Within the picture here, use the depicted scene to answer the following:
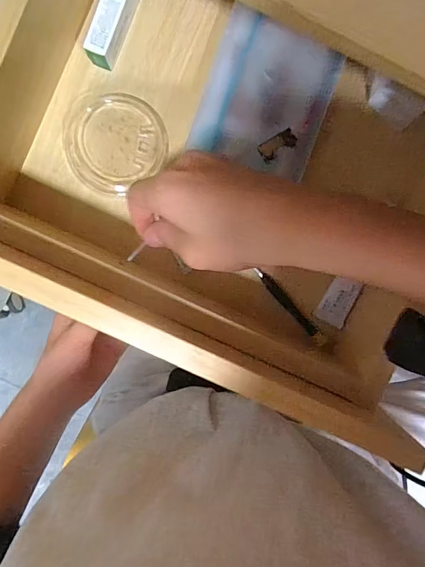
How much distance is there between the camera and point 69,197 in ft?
1.149

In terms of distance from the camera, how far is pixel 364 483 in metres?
0.277

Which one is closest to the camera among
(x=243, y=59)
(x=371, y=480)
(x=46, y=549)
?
(x=46, y=549)

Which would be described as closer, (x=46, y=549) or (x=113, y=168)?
(x=46, y=549)

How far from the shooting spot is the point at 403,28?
30.2 centimetres

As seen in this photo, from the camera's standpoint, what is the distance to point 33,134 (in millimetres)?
347

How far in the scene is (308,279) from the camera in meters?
0.365

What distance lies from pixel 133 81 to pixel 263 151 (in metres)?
0.131

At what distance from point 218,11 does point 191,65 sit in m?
0.050

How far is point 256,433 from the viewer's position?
0.326 metres

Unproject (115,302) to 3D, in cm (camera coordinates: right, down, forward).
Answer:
(-7.3, 1.4, 29.7)

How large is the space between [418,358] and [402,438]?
0.068 metres

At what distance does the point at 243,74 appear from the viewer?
13.48 inches

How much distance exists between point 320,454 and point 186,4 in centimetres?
38.9

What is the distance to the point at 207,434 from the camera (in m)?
0.349

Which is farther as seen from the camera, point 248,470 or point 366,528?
point 248,470

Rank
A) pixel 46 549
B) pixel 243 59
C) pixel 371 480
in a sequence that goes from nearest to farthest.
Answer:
pixel 46 549
pixel 371 480
pixel 243 59

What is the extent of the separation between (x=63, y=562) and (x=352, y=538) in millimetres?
164

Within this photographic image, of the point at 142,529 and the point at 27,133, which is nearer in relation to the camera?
the point at 142,529

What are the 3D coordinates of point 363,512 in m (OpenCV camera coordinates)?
(0.095, 0.144, 0.249)

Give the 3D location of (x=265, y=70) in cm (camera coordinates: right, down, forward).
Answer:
(4.6, -18.4, 34.1)

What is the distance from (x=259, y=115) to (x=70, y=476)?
331mm

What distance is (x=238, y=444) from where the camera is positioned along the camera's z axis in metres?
0.321
